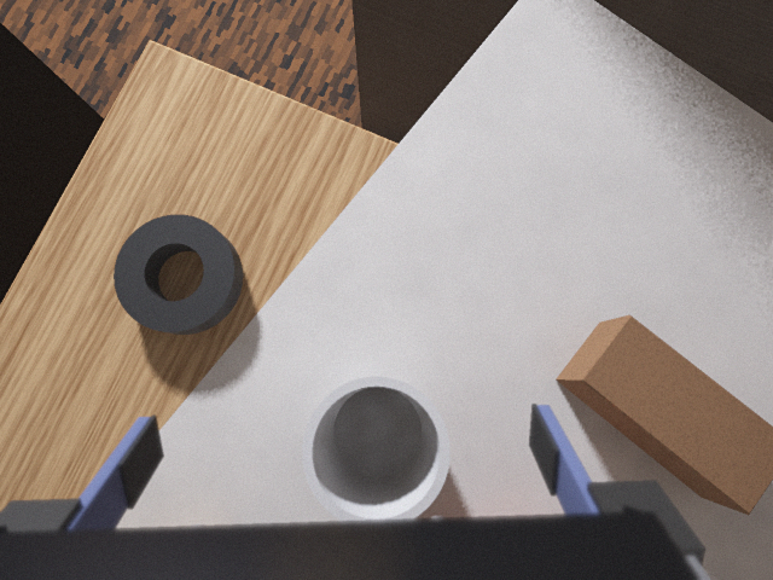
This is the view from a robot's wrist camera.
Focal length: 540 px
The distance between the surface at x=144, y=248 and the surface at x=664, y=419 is 28.1 cm.
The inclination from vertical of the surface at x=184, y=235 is 90°.
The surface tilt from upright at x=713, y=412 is 90°.
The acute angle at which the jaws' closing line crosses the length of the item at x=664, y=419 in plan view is 41°.
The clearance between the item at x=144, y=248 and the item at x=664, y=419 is 18.5 cm.
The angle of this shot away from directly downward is 9°.
